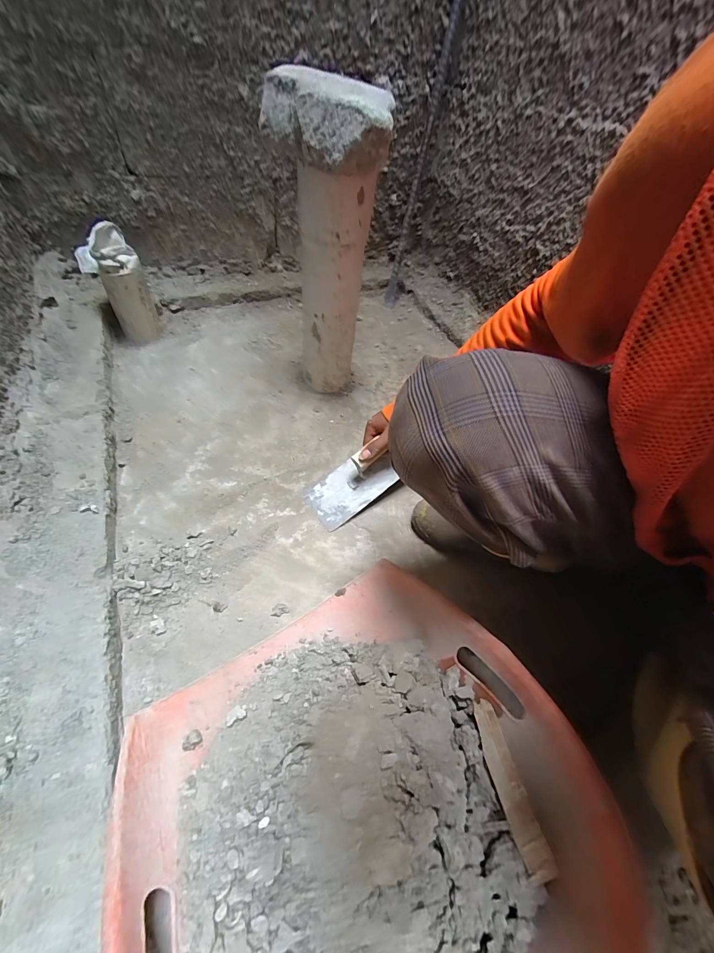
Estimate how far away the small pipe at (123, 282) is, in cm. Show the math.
Edges: (89, 234), (159, 337)
True span: about 29.4 cm
Apparent span = sqrt((159 - 89)^2 + (337 - 234)^2) = 125 px
Focal length: about 360 px
Depth = focal length * true span / apparent span = 360 * 29.4 / 125 = 84.7 cm
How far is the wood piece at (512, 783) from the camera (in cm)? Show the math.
Edges: (475, 701), (548, 883)
True span: about 19.8 cm
Apparent span = sqrt((548 - 475)^2 + (883 - 701)^2) = 196 px
Depth = focal length * true span / apparent span = 360 * 19.8 / 196 = 36.4 cm
